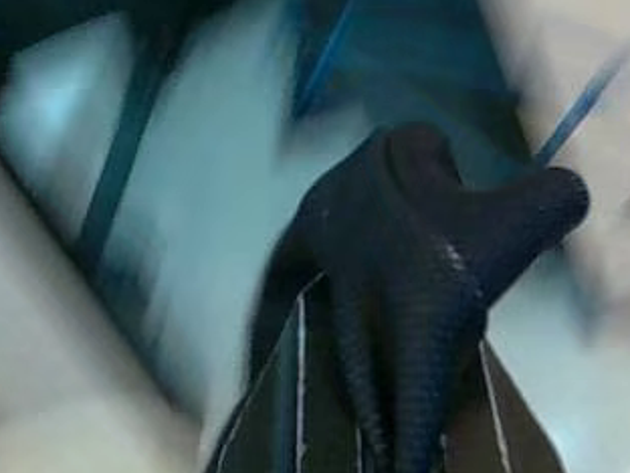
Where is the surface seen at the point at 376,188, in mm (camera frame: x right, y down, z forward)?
(7, -6, 96)

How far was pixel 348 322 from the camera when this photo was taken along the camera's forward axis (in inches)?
3.28

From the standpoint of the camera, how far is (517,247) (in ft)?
0.28

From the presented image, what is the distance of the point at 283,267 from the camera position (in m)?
0.13

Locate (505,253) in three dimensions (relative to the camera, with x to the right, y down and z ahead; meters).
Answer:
(0.020, 0.002, 0.085)

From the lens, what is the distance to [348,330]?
0.270 feet

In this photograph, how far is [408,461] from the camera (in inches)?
2.83

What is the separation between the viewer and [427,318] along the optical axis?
77 mm

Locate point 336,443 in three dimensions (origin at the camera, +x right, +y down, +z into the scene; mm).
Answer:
(2, 19, 75)

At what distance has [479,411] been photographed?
7.7 centimetres

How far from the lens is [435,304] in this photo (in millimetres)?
77

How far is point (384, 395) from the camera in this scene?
0.08 metres
